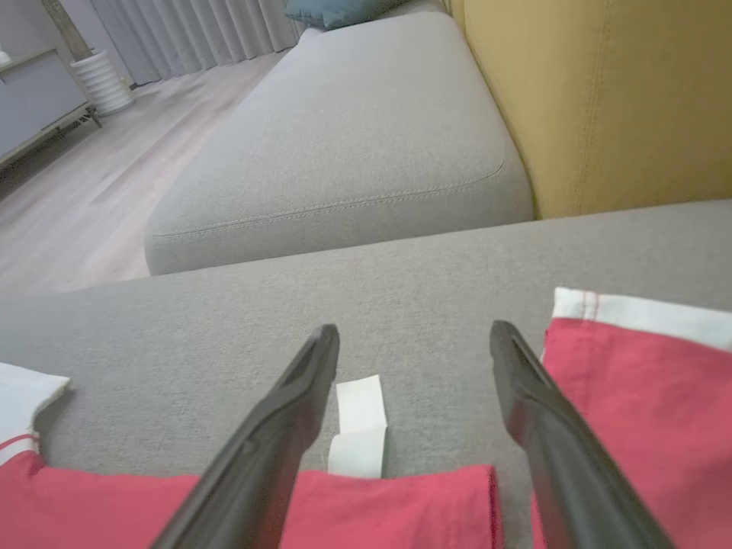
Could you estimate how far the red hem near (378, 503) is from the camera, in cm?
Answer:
Close to 15.9 cm.
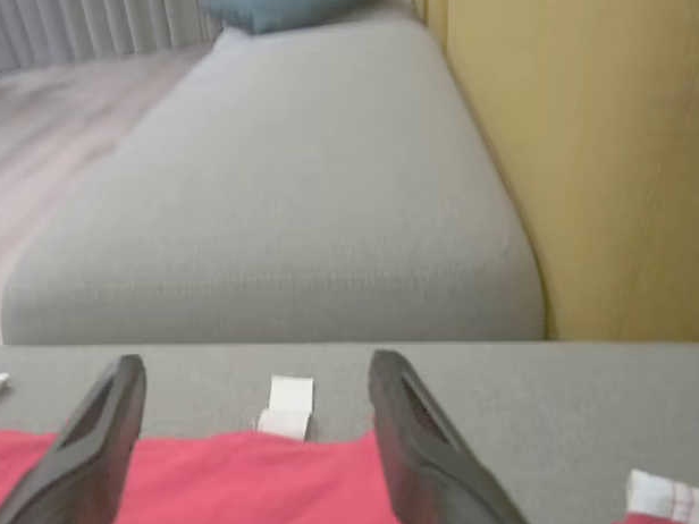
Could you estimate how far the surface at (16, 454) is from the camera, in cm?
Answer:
Close to 27.2 cm.
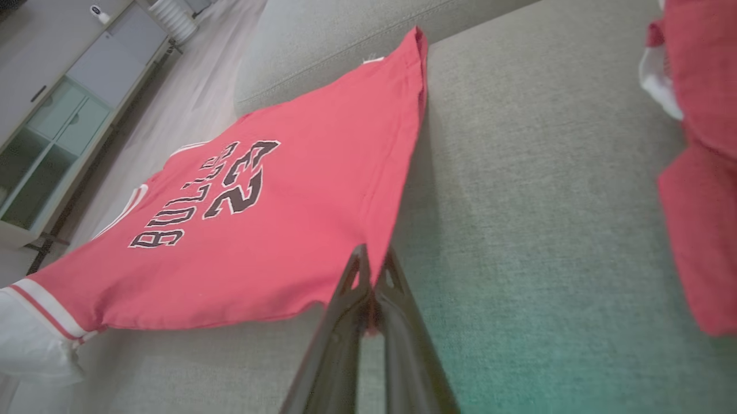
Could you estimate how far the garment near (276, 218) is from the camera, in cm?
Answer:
Close to 19.1 cm.
